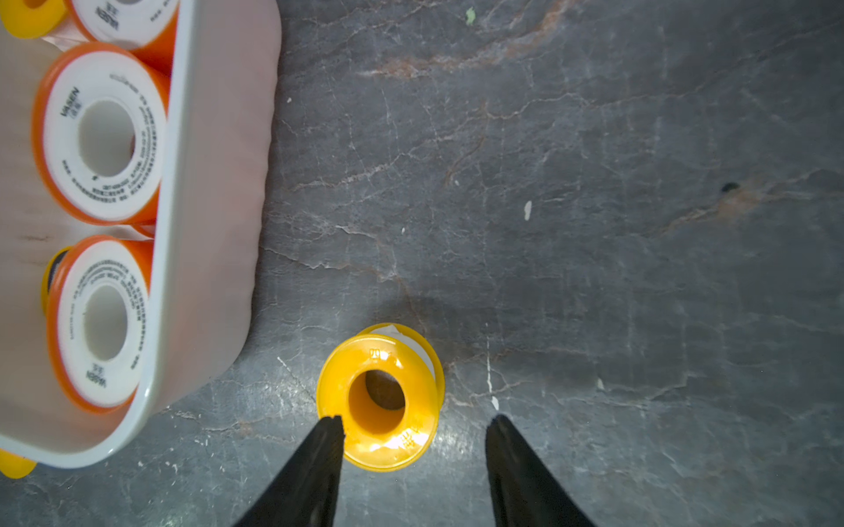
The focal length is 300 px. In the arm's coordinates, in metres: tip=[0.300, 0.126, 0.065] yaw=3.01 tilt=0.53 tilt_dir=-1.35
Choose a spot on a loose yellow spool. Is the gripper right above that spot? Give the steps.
Loose yellow spool: pixel (333, 392)
Going straight down, the gripper lands at: (430, 391)
Offset right in the image ≈ -0.045 m
Offset up in the image ≈ -0.004 m
Image right, in the arm's axes = (cos(yaw), sin(yaw)) = (cos(3.01), sin(3.01)) = (-0.991, 0.131)
Image up, in the arm's axes = (-sin(yaw), cos(yaw)) = (-0.131, -0.991)
Move = offset right · image right + offset up · image up = -0.045 · (-0.991, 0.131) + (-0.004) · (-0.131, -0.991) = (0.045, -0.002) m
Target = tip + move = (0.300, 0.126) + (0.045, -0.002) = (0.345, 0.124) m
Length of the move = √(0.045² + (-0.002)²) = 0.045 m
Lined up (within 0.02 m)? 0.045 ≥ 0.02, so no
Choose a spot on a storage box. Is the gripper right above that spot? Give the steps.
Storage box: pixel (214, 136)
Going straight down, the gripper lands at: (430, 391)
Offset right in the image ≈ -0.085 m
Offset up in the image ≈ 0.099 m
Image right, in the arm's axes = (cos(yaw), sin(yaw)) = (cos(3.01), sin(3.01)) = (-0.991, 0.131)
Image up, in the arm's axes = (-sin(yaw), cos(yaw)) = (-0.131, -0.991)
Move = offset right · image right + offset up · image up = -0.085 · (-0.991, 0.131) + 0.099 · (-0.131, -0.991) = (0.071, -0.109) m
Target = tip + move = (0.300, 0.126) + (0.071, -0.109) = (0.371, 0.017) m
Length of the move = √(0.071² + (-0.109)²) = 0.130 m
Lined up (within 0.02 m)? 0.130 ≥ 0.02, so no
